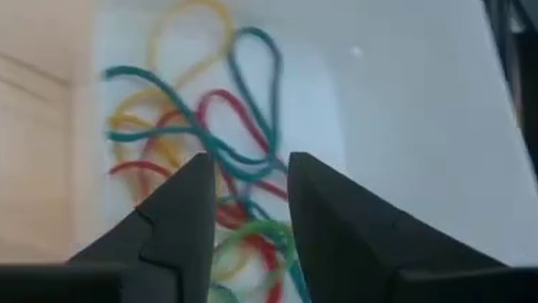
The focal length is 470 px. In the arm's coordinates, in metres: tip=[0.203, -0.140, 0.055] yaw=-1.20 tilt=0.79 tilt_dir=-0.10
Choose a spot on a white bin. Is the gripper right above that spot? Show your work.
White bin: at (395, 45)
Spot straight below the gripper: (149, 200)
Gap right in the picture ≈ 0.096 m
Gap up in the picture ≈ 0.068 m
Picture right, in the arm's axes = (cos(yaw), sin(yaw)) = (cos(-1.20), sin(-1.20)) = (0.362, -0.932)
Picture up, in the arm's axes = (-sin(yaw), cos(yaw)) = (0.932, 0.362)
Move = gap right × picture right + gap up × picture up = 0.096 × (0.362, -0.932) + 0.068 × (0.932, 0.362) = (0.098, -0.065) m
Target = tip + move = (0.203, -0.140) + (0.098, -0.065) = (0.301, -0.205) m
Distance to move = √(0.098² + (-0.065)²) = 0.118 m
Lined up (within 0.02 m)? 0.118 ≥ 0.02, so no
